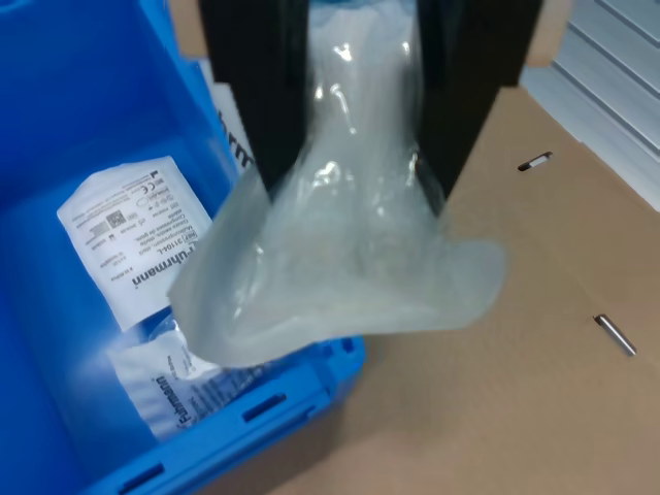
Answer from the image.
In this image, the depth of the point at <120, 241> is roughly 13.6 inches.
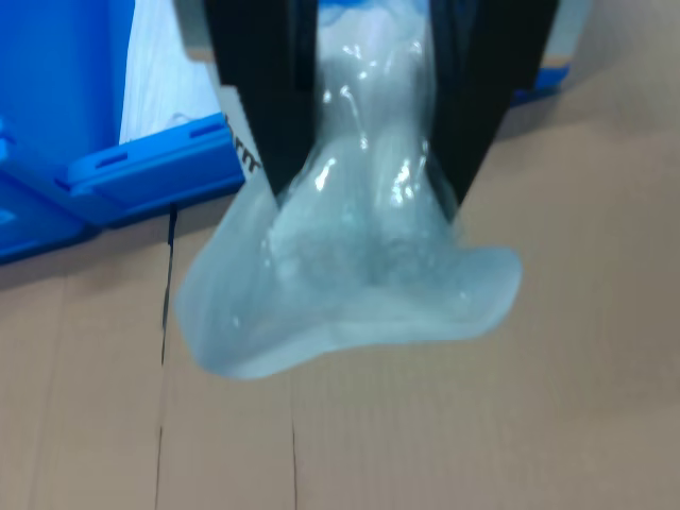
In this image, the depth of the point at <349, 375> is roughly 12.9 inches.
